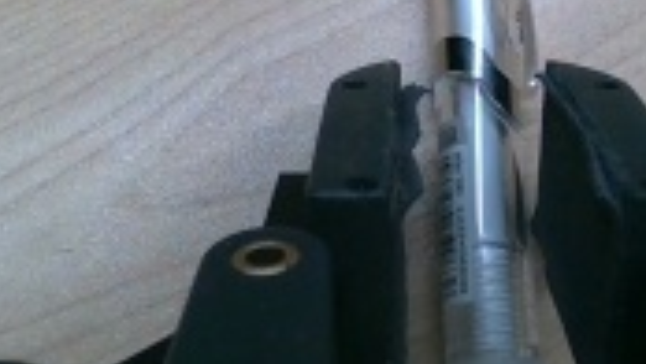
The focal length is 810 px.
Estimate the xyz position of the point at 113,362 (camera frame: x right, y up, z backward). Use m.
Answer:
(-0.026, -0.022, -0.108)

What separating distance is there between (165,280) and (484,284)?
0.044m

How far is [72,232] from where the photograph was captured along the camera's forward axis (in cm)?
11.4

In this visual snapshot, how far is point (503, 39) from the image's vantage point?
0.099 m

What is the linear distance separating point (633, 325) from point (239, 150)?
0.061 m

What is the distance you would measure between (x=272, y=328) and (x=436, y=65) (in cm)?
4.9

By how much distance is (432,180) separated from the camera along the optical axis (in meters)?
0.100

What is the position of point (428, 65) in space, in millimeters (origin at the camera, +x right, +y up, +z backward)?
(14, 15, -105)

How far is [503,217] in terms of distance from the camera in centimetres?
9.2

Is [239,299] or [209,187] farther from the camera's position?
[209,187]

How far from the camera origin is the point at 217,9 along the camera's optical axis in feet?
0.408

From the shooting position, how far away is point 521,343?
8.7cm

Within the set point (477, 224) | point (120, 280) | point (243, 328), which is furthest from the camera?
point (120, 280)

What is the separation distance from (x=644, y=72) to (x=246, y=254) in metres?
0.076

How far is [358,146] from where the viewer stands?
7.9cm

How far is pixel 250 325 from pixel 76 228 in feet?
0.188

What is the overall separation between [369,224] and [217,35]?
6.0 centimetres

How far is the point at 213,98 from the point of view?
4.70 inches

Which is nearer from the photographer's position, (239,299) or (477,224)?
(239,299)

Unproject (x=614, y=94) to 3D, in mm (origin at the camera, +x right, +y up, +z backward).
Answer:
(32, 9, -85)

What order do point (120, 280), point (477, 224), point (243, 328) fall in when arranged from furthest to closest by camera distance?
point (120, 280) → point (477, 224) → point (243, 328)

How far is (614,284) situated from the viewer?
2.85 inches
